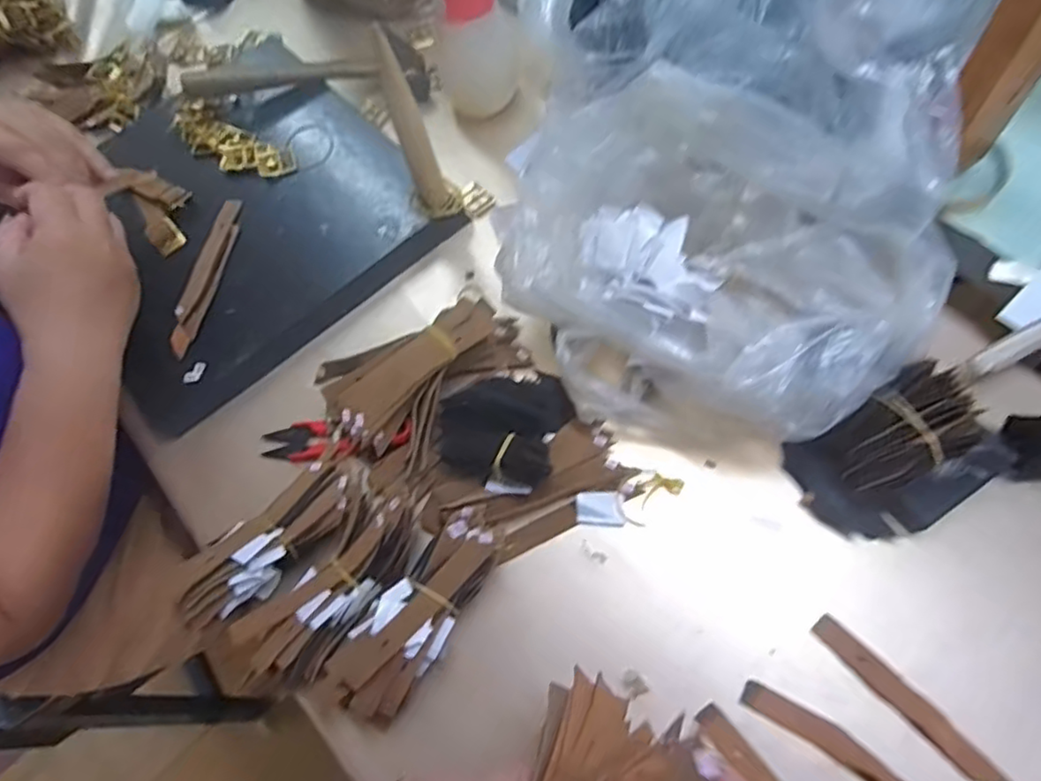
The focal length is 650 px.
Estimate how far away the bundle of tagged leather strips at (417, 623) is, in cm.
41.6
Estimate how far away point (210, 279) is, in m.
0.531
